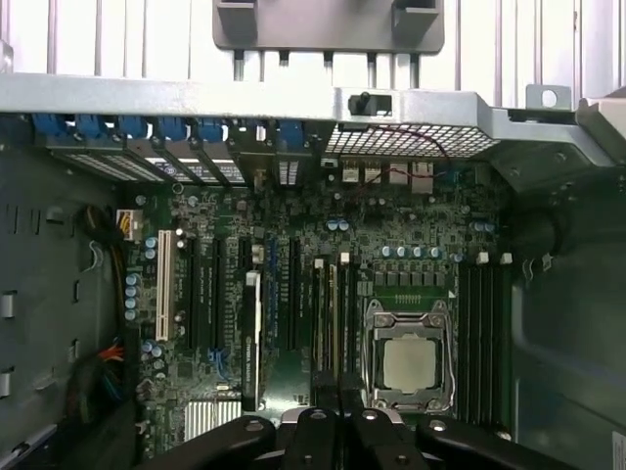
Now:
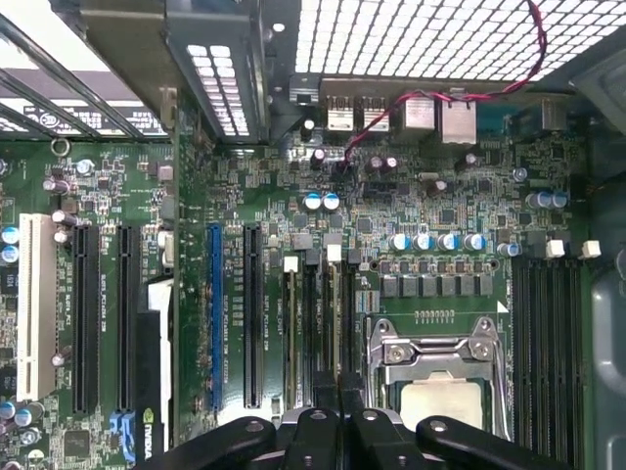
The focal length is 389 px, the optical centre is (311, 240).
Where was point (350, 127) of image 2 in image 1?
[356, 180]
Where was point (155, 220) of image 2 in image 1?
[234, 234]
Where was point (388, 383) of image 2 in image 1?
[377, 339]
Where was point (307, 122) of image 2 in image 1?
[330, 176]
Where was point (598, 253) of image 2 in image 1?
[510, 261]
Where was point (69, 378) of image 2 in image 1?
[182, 330]
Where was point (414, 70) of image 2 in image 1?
[394, 152]
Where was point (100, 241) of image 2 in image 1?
[200, 246]
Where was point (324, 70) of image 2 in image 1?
[341, 152]
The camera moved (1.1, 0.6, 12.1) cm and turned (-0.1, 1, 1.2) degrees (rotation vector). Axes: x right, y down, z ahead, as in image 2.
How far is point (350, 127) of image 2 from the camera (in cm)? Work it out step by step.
Same point in image 1: (356, 180)
Lens distortion: small
Corrected for the turn = (356, 180) rotated by (0.1, -1, -1.2) degrees = (348, 179)
Shift in y = 179 - 127 = 52 px
Pixels from centre = 179 - 240 = -61 px
Depth = (focal length * move down - pixels from centre * move ahead) / shift = (389 * 0.6 - (-61) * 12.1) / 52 = (233.4 - (-738.1)) / 52 = 971.5 / 52 = 18.7 cm
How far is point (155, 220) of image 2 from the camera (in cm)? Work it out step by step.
Same point in image 1: (234, 234)
Lens distortion: small
Corrected for the turn = (234, 234) rotated by (0.1, -1, -1.2) degrees = (227, 235)
Shift in x = 227 - 155 = 72 px
Pixels from centre = 227 - 311 = -84 px
Depth = (focal length * move right - pixels from centre * move ahead) / shift = (389 * 1.1 - (-84) * 12.1) / 72 = (427.9 - (-1016.4)) / 72 = 1444.3 / 72 = 20.1 cm
